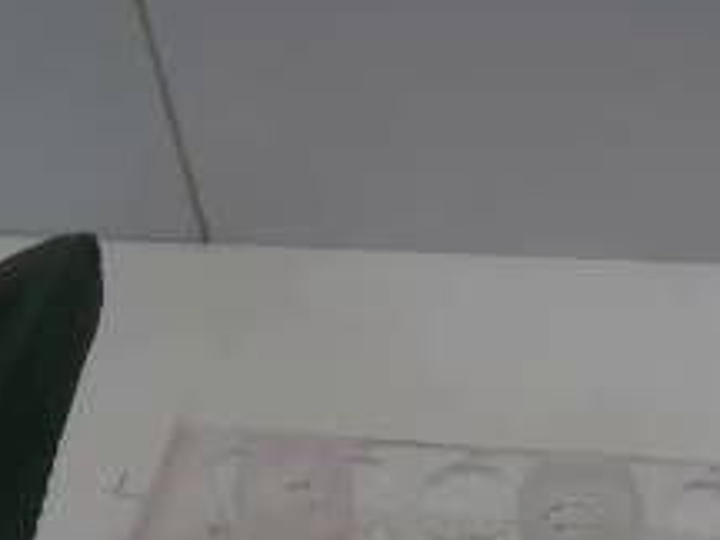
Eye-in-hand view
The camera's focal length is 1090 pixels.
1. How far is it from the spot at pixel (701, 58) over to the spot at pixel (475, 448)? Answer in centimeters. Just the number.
18.0
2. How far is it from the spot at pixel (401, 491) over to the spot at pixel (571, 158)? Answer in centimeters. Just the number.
16.6
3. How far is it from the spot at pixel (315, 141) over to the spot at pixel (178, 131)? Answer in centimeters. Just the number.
6.6
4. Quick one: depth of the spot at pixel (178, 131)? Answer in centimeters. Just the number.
50.8
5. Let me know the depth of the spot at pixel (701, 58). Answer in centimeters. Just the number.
42.9
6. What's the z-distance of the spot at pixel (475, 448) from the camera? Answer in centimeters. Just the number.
43.1
